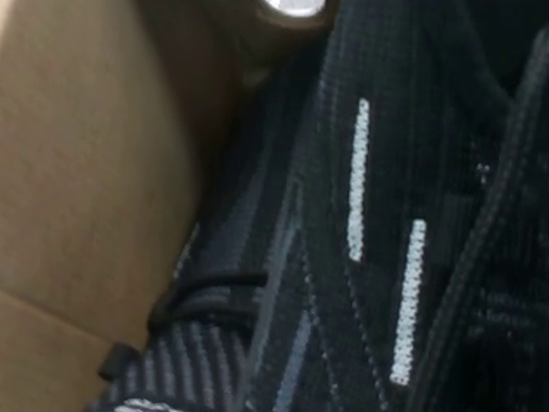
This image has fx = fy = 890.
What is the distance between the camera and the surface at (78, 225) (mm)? Looks like 257 mm.
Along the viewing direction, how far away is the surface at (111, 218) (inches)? Roughly 11 in.
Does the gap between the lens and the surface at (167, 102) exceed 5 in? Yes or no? yes
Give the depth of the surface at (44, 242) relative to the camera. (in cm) About 25 cm from the camera.
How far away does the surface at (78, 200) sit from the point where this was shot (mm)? I'd estimate 258 mm.
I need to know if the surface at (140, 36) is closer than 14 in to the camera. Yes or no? yes
